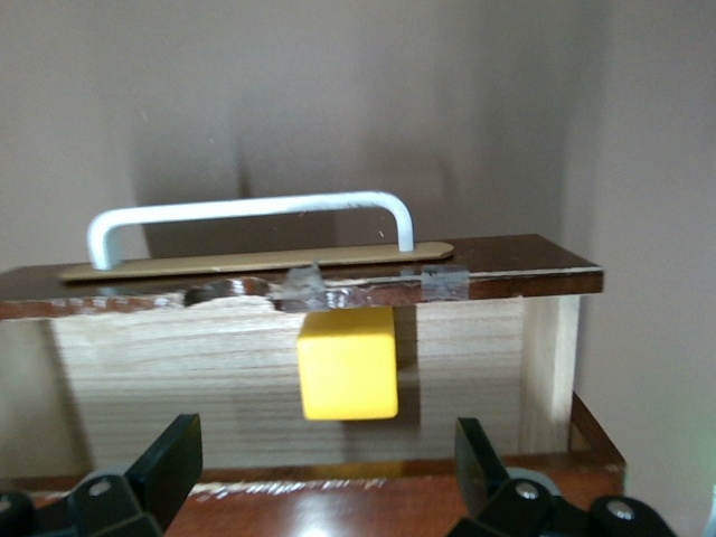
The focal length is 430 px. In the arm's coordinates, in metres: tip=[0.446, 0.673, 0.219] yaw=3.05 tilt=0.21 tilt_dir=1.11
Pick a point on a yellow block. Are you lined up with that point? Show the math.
Yellow block: at (347, 346)
Spot straight below the gripper: (348, 347)
Error right in the picture ≈ 0.000 m
Error up in the picture ≈ 0.000 m
Picture right, in the arm's axes = (cos(yaw), sin(yaw)) = (cos(3.05), sin(3.05)) = (-0.996, 0.091)
Picture up, in the arm's axes = (-sin(yaw), cos(yaw)) = (-0.091, -0.996)
Move = error right · picture right + error up · picture up = 0.000 · (-0.996, 0.091) + 0.000 · (-0.091, -0.996) = (0.000, 0.000) m
Target = tip + move = (0.446, 0.673) + (0.000, 0.000) = (0.446, 0.673) m
Length of the move = √(0.000² + 0.000²) = 0.000 m
Lined up (within 0.02 m)? 0.000 < 0.02, so yes
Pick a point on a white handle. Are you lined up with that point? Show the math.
White handle: at (105, 257)
Spot straight below the gripper: (348, 347)
Error right in the picture ≈ -0.127 m
Error up in the picture ≈ 0.045 m
Picture right, in the arm's axes = (cos(yaw), sin(yaw)) = (cos(3.05), sin(3.05)) = (-0.996, 0.091)
Picture up, in the arm's axes = (-sin(yaw), cos(yaw)) = (-0.091, -0.996)
Move = error right · picture right + error up · picture up = -0.127 · (-0.996, 0.091) + 0.045 · (-0.091, -0.996) = (0.122, -0.056) m
Target = tip + move = (0.446, 0.673) + (0.122, -0.056) = (0.568, 0.617) m
Length of the move = √(0.122² + (-0.056)²) = 0.134 m
Lined up (within 0.02 m)? 0.134 ≥ 0.02, so no
